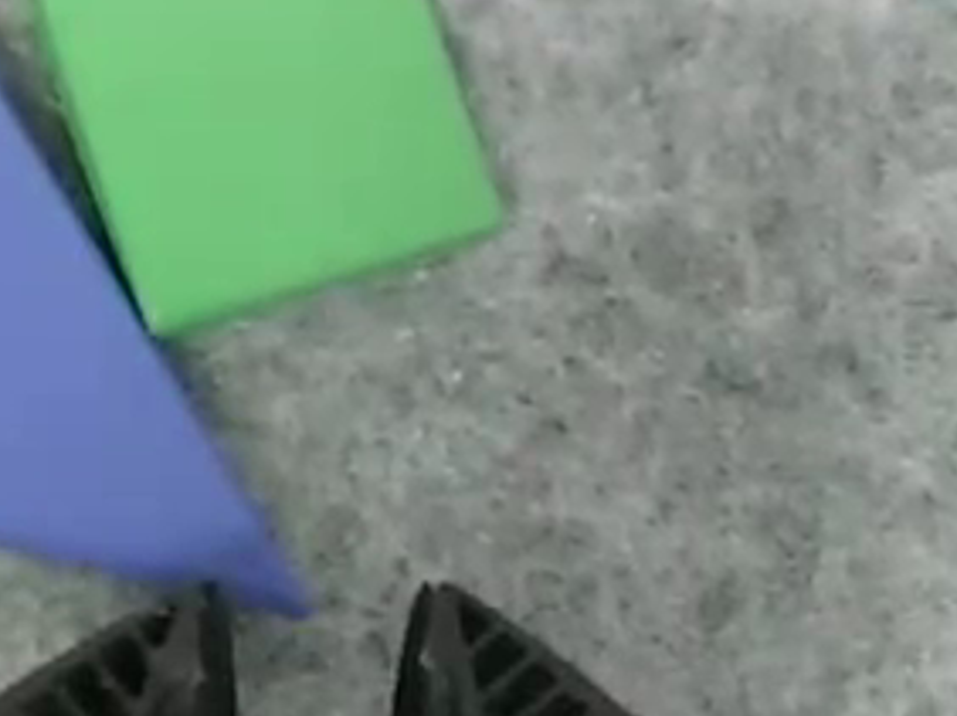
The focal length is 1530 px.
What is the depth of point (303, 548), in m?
0.15
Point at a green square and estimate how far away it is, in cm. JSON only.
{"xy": [269, 120], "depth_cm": 14.3}
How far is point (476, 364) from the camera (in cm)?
15.4
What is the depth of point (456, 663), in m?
0.12
